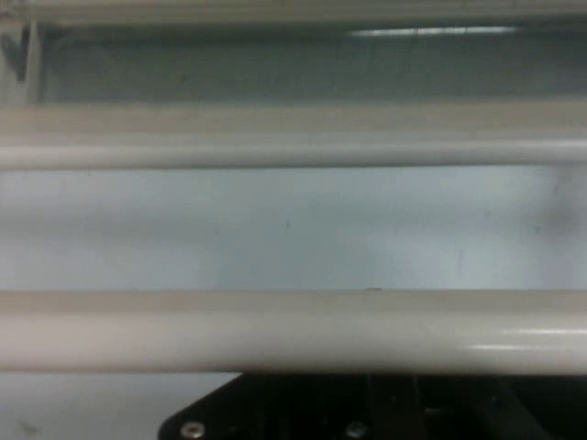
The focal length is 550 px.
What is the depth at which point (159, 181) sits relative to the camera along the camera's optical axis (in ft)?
1.144

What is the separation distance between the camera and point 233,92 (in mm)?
360

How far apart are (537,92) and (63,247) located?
30.7 centimetres

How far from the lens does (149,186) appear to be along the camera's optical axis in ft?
1.139

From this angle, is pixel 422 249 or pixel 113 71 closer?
pixel 422 249

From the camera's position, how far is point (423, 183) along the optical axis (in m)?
0.338

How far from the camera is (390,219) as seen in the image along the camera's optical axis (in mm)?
328

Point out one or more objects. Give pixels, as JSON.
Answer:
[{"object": "black linkage", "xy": [384, 408]}, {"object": "pale handle bar", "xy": [293, 330]}]

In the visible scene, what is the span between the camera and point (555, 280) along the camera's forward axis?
1.010ft

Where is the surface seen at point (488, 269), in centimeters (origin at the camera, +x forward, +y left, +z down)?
(31.2, -10.9, 2.8)

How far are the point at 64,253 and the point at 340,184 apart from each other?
170mm

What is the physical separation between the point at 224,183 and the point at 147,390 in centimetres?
12.8

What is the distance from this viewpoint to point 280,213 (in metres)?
0.334

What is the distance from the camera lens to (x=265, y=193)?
0.341 meters

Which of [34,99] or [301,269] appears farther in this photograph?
[34,99]

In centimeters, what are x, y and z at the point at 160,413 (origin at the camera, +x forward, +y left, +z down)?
(28.8, 6.9, 10.1)

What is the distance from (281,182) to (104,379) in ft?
0.492
